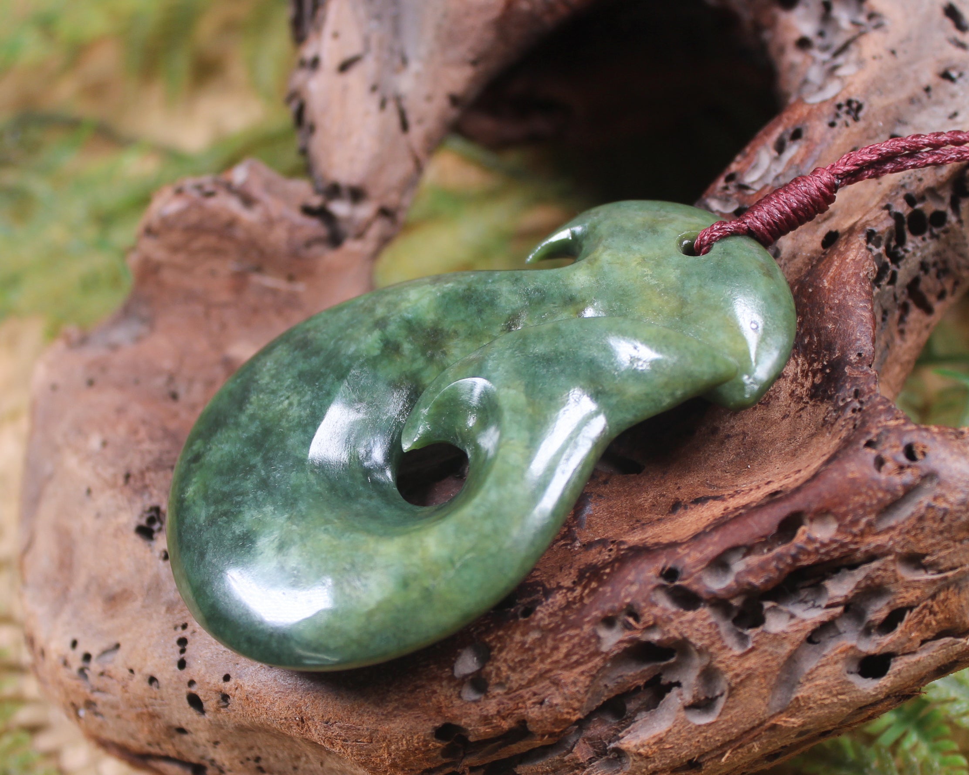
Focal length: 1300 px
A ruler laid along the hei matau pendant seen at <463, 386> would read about 5 cm.
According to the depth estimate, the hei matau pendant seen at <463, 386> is 10 cm from the camera.
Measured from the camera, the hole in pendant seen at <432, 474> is 11 cm away.
